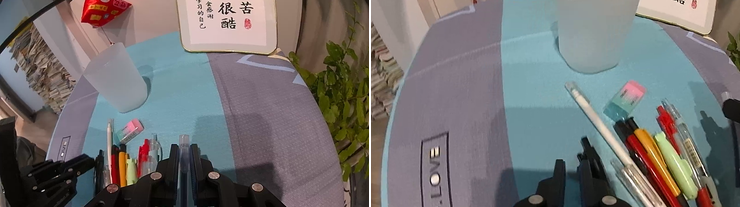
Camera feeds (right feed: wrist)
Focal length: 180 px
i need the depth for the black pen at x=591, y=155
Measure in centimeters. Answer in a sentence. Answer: It's 13.7 cm away.
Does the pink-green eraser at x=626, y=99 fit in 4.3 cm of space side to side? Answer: Yes.
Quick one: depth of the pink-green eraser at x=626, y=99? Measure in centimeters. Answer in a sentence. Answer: The depth is 15.5 cm.
